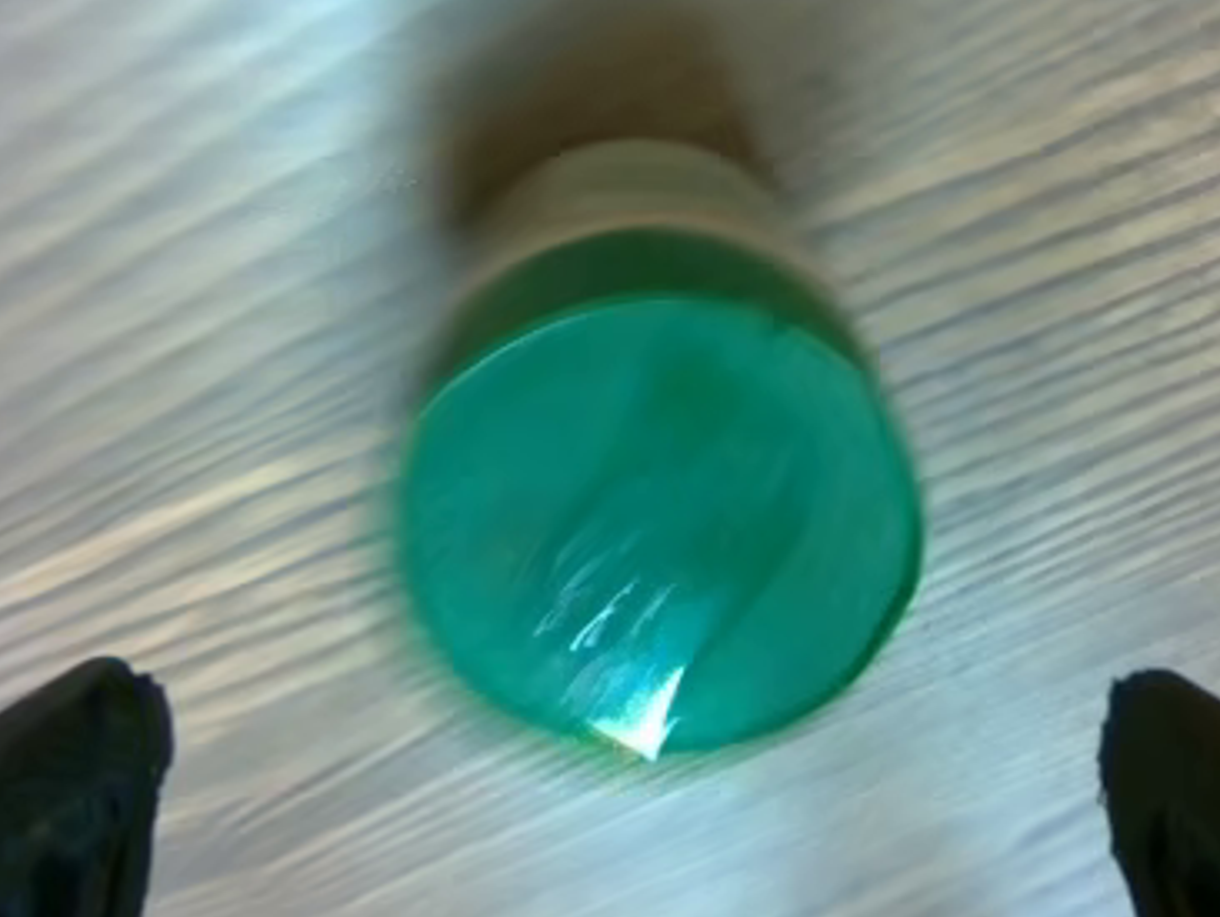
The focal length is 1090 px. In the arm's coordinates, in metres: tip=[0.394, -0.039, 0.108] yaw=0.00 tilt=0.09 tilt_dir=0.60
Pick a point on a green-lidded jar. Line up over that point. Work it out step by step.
Green-lidded jar: at (661, 491)
Going straight down, the gripper lands at: (634, 512)
Error right in the image ≈ 0.003 m
Error up in the image ≈ 0.003 m
Image right, in the arm's axes = (cos(yaw), sin(yaw)) = (cos(0.00), sin(0.00)) = (1.000, 0.000)
Image up, in the arm's axes = (-sin(yaw), cos(yaw)) = (0.000, 1.000)
Move = error right × image right + error up × image up = 0.003 × (1.000, 0.000) + 0.003 × (0.000, 1.000) = (0.003, 0.003) m
New position = tip + move = (0.394, -0.039) + (0.003, 0.003) = (0.397, -0.036) m
Length of the move = √(0.003² + 0.003²) = 0.004 m
Lined up already (within 0.02 m)? 0.004 < 0.02, so yes
